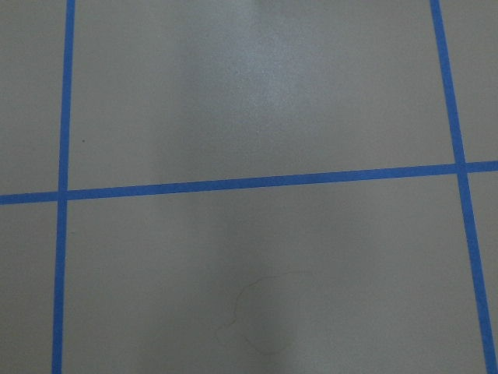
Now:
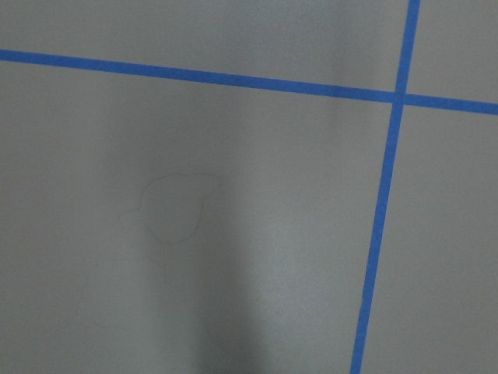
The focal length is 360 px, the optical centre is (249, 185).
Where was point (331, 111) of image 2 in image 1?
[403, 190]
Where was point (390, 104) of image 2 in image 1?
[455, 175]
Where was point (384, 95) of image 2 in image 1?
[447, 168]
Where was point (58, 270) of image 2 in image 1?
out of view
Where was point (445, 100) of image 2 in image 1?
out of view
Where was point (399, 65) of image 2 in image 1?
[452, 140]
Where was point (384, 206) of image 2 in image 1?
[479, 273]
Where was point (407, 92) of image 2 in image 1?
[467, 161]
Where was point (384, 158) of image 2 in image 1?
[465, 225]
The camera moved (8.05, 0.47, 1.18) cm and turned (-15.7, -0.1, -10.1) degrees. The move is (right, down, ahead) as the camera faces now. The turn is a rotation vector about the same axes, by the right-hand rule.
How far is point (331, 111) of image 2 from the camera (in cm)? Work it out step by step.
Same point in image 1: (403, 190)
Lens distortion: small
Corrected for the turn = (403, 190) rotated by (15.7, 0.1, 10.1) degrees = (413, 118)
Disparity in x = 413 − 331 = 82 px
Pixels from centre = 413 − 249 = 164 px
Depth = (focal length × move right − pixels from centre × move ahead) ÷ disparity = (360 × 8.05 − 164 × 1.18) ÷ 82 = (2898 − 193.52) ÷ 82 = 2704.48 ÷ 82 = 33.0 cm
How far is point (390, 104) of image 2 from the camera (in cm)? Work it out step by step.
Same point in image 1: (455, 175)
Lens distortion: small
Corrected for the turn = (455, 175) rotated by (15.7, 0.1, 10.1) degrees = (470, 112)
Disparity in x = 470 − 390 = 80 px
Pixels from centre = 470 − 249 = 221 px
Depth = (focal length × move right − pixels from centre × move ahead) ÷ disparity = (360 × 8.05 − 221 × 1.18) ÷ 80 = (2898 − 260.78) ÷ 80 = 2637.22 ÷ 80 = 33.0 cm
